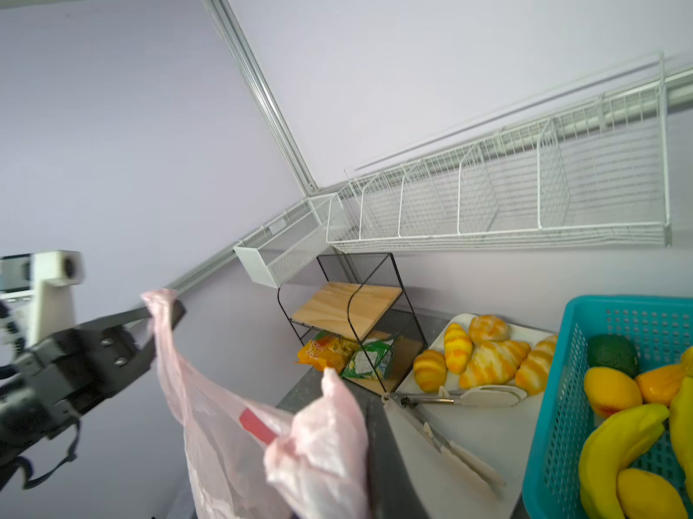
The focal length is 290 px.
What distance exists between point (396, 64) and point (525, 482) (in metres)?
0.608

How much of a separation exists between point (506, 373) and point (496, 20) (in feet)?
1.741

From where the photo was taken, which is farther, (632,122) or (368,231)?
(368,231)

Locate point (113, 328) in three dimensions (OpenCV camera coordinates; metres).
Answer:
(-0.219, 0.061, 0.287)

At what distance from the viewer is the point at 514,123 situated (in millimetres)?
439

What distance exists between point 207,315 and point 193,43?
2.036 ft

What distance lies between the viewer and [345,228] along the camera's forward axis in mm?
797

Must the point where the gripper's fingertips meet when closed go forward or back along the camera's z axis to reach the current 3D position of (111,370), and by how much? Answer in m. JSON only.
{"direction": "forward", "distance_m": 0.180}

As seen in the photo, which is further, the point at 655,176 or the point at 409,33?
the point at 409,33

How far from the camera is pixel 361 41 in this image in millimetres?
537

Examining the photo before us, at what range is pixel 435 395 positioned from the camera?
1.835ft

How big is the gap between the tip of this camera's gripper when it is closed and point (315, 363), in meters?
0.672

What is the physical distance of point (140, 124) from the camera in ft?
2.117

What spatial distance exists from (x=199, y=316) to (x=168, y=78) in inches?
20.63

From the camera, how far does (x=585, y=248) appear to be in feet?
1.575

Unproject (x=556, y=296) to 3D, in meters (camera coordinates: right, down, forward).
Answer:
(0.413, 0.067, 0.558)

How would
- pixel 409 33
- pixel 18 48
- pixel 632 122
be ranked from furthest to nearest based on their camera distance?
pixel 18 48
pixel 409 33
pixel 632 122

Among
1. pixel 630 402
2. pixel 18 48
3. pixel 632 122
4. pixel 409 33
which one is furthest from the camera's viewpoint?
pixel 18 48

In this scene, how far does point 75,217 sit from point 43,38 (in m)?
0.311

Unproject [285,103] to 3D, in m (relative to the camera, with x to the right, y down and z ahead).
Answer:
(-0.161, -0.394, 0.775)

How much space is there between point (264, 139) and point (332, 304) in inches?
18.59

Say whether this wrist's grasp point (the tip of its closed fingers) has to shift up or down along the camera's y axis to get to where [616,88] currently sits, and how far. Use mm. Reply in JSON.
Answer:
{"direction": "up", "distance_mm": 246}

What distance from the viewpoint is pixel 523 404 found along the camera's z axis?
49.2 centimetres

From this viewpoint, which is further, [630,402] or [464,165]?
[464,165]

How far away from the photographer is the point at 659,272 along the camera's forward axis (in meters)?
0.425

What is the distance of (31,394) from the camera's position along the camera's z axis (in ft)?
0.839

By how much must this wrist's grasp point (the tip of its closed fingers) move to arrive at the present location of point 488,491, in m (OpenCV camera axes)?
(0.195, 0.253, 0.311)
